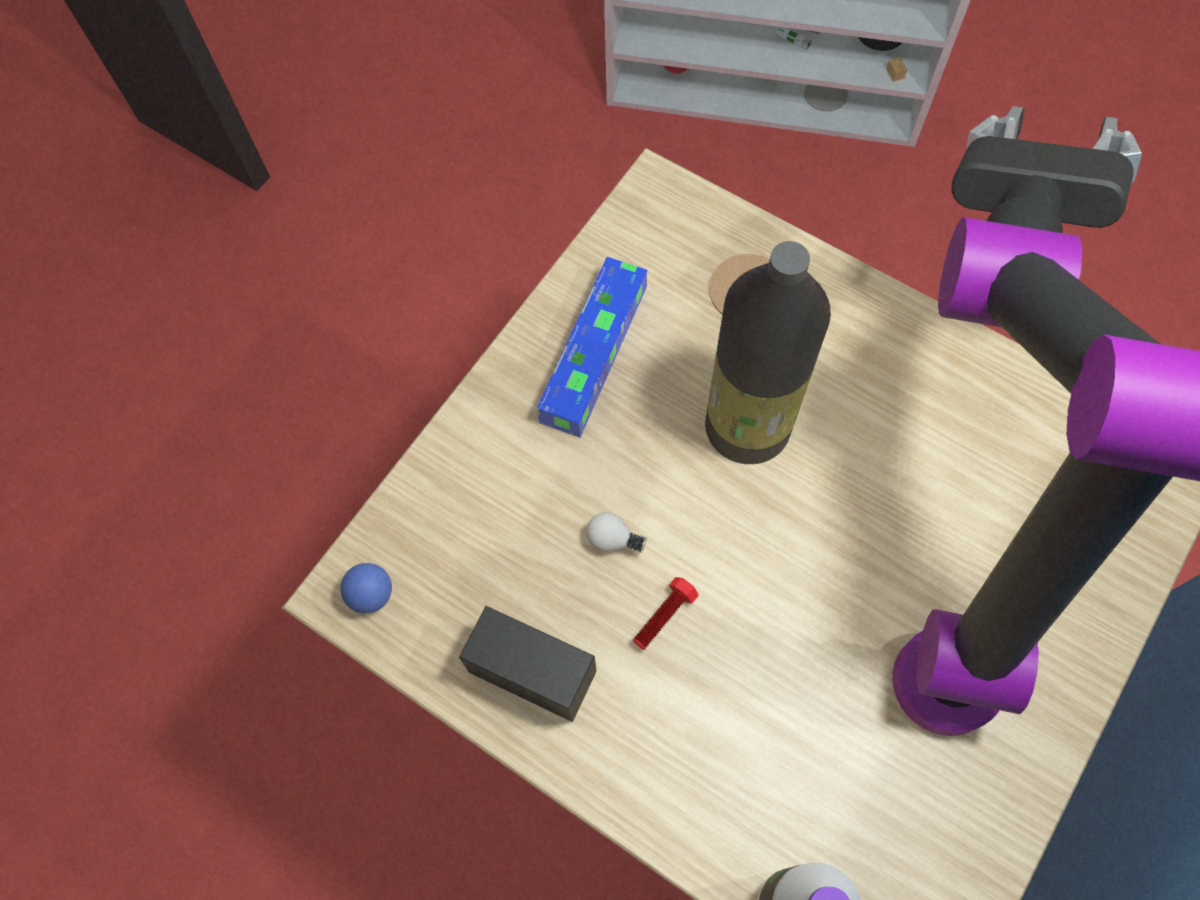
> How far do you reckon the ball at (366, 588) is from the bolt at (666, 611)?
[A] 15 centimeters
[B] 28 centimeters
[B]
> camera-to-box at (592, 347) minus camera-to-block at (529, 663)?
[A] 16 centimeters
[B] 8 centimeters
[A]
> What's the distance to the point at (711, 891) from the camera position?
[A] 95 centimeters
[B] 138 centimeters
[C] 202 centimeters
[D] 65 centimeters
[A]
